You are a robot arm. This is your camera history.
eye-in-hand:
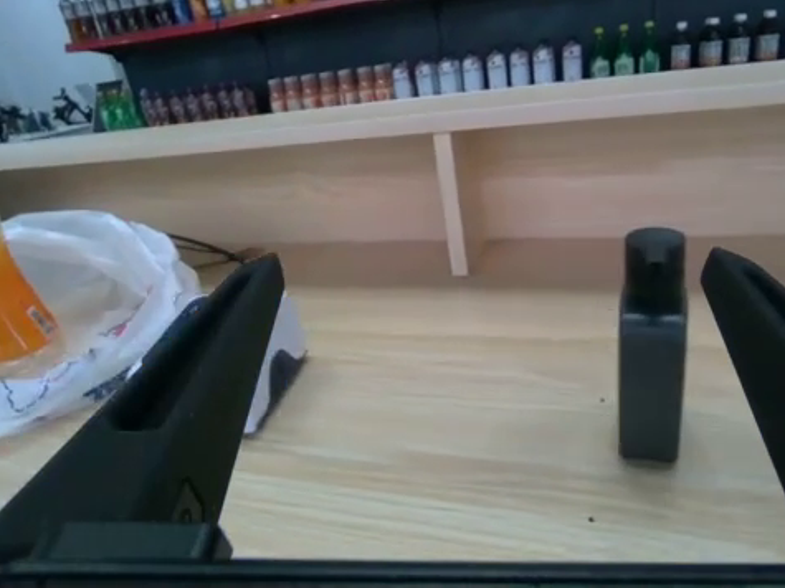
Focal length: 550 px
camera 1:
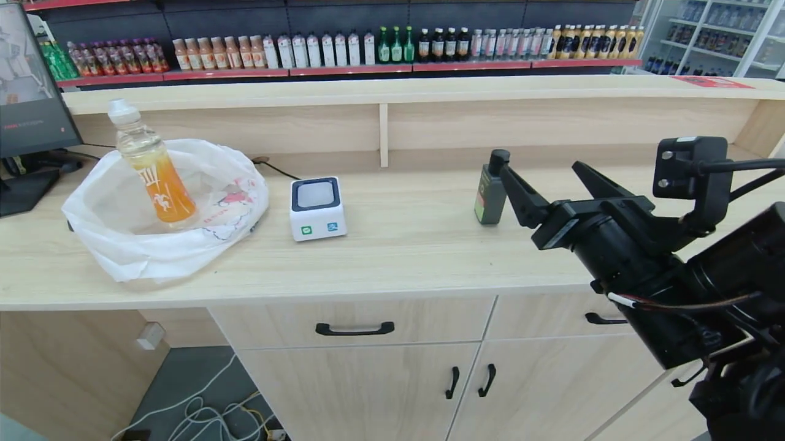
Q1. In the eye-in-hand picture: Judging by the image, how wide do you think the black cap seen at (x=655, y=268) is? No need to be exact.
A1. About 29 mm.

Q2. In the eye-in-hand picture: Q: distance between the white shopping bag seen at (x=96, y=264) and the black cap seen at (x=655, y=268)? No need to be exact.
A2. About 598 mm.

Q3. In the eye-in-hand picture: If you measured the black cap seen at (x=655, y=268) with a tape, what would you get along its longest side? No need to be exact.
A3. About 44 mm.

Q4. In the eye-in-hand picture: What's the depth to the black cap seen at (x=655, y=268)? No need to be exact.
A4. About 279 mm.

